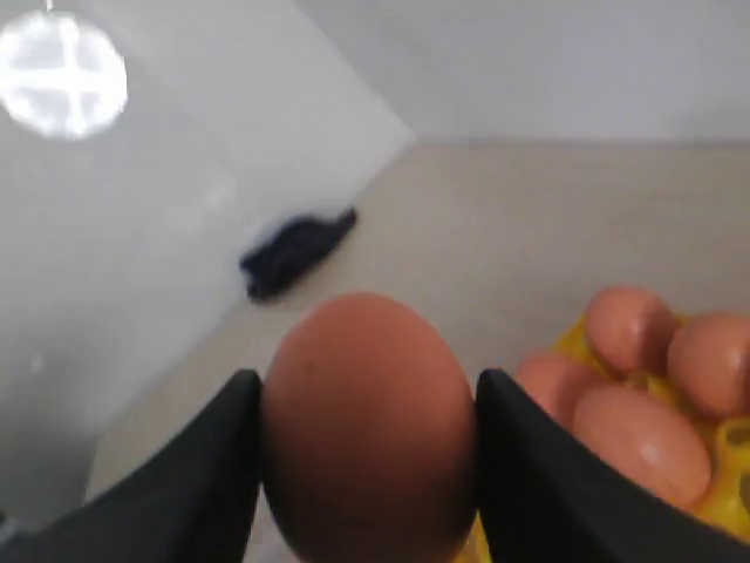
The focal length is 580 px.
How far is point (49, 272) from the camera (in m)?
0.80
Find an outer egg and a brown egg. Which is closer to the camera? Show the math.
Outer egg: at (556, 380), depth ≈ 27.0 cm
Brown egg: at (368, 404), depth ≈ 9.6 cm
Compare the depths: 9.6 < 27.0
Answer: brown egg
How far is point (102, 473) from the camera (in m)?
0.81
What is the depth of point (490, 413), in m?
0.11
